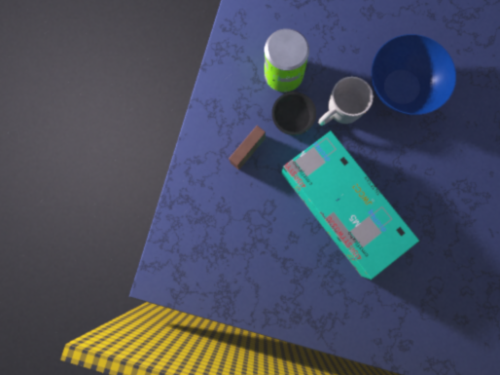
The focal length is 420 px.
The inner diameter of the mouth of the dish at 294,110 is 7.2 centimetres.
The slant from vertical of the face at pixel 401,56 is 38°.
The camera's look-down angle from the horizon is 82°.
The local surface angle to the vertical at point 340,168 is 90°.
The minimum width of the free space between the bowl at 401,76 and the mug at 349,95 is 0.6 centimetres.
